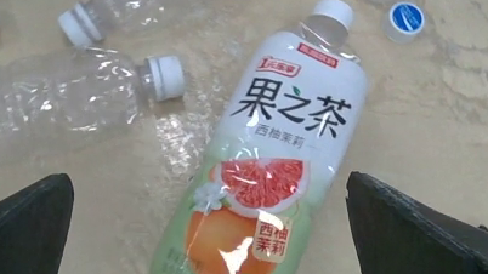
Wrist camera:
To bring the bottle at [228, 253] to the white cap at [403, 23], should the robot move it toward the left or the right side of the image?

Right

To get to the white cap at [403, 23], what vertical direction in the photo does the bottle need to move in?

Up

compared to the white cap at [403, 23], is the bottle farther from or closer to the camera?

Closer

